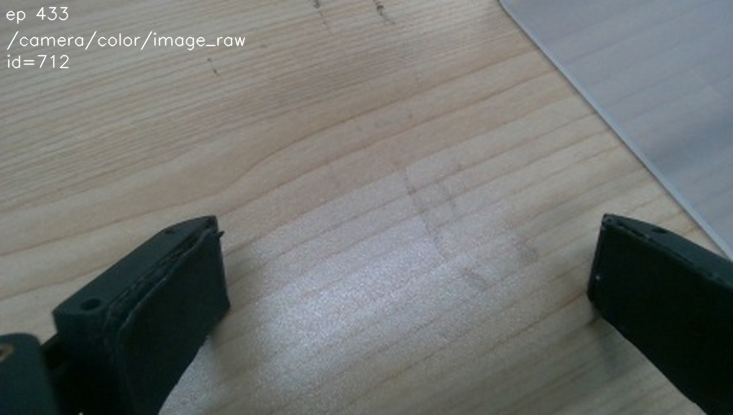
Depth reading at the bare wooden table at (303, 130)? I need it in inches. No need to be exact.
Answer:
5 inches
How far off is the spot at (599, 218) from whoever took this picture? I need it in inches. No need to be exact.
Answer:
4 inches
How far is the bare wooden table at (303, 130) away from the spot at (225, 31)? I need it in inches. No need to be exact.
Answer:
2 inches
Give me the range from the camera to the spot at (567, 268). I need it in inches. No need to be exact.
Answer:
4 inches
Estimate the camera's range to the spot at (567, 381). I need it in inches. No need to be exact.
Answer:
3 inches
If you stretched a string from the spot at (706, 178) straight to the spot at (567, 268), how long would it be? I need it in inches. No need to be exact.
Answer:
2 inches
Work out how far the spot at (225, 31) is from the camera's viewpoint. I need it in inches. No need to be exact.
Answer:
5 inches
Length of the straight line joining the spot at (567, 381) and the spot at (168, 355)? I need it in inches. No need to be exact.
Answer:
3 inches
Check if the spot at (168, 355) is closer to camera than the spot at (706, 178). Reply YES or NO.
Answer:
YES
